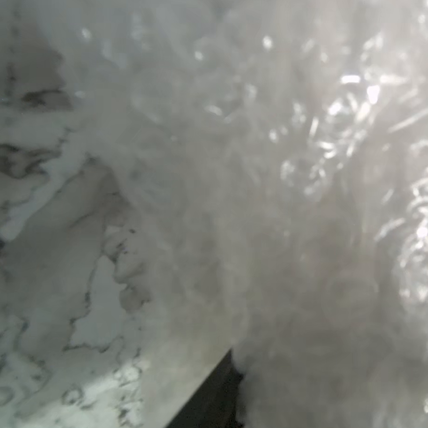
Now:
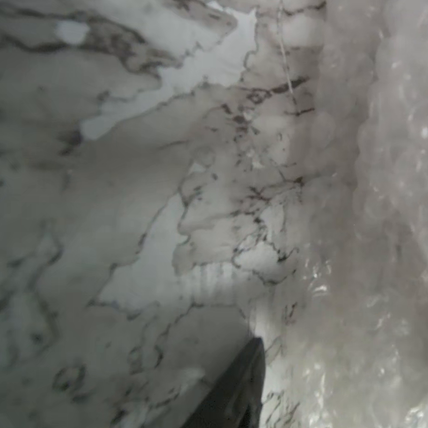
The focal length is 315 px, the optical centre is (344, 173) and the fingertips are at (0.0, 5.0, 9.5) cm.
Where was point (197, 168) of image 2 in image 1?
[112, 230]
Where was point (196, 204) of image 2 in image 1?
[123, 257]
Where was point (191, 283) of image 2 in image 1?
[144, 316]
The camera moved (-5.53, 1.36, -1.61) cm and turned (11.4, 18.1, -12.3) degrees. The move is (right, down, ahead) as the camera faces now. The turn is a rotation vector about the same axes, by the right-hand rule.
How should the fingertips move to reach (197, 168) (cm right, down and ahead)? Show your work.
Same point in image 1: (112, 230)
Lens distortion: small
Corrected for the turn = (112, 230) rotated by (-11.4, -18.1, 12.3) degrees = (-139, 246)
Disparity in x = -139 - 197 = -336 px
Pixels from centre = -139 - 344 = -483 px
Depth = (focal length · move right - pixels from centre · move ahead) / disparity = (315 · (-5.53) - (-483) · (-1.61)) / (-336) = (-1741.95 - 777.63) / (-336) = -2519.58 / (-336) = 7.5 cm
Right of the camera = (x - centre x) · depth / focal length = (197 - 344) · 7.5 / 315 = -3.5 cm
Down from the camera = (y - centre y) · depth / focal length = (168 - 173) · 7.5 / 315 = -0.1 cm
Offset = (right, down, depth) - fingertips = (-3.5, -0.1, 7.5) - (0.0, 5.0, 9.5) = (-3.5, -5.1, -2.0) cm
Would closing now pinch that exact spot? no
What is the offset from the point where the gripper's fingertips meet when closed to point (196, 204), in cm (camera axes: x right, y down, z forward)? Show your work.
Same point in image 1: (123, 257)
Lens distortion: small
Corrected for the turn = (123, 257) rotated by (-11.4, -18.1, 12.3) degrees = (-138, 289)
Disparity in x = -138 - 196 = -334 px
Pixels from centre = -138 - 344 = -482 px
Depth = (focal length · move right - pixels from centre · move ahead) / disparity = (315 · (-5.53) - (-482) · (-1.61)) / (-334) = (-1741.95 - 776.02) / (-334) = -2517.97 / (-334) = 7.5 cm
Right of the camera = (x - centre x) · depth / focal length = (196 - 344) · 7.5 / 315 = -3.5 cm
Down from the camera = (y - centre y) · depth / focal length = (204 - 173) · 7.5 / 315 = 0.7 cm
Offset = (right, down, depth) - fingertips = (-3.5, 0.7, 7.5) - (0.0, 5.0, 9.5) = (-3.5, -4.3, -2.0) cm
Would closing now pinch that exact spot? no
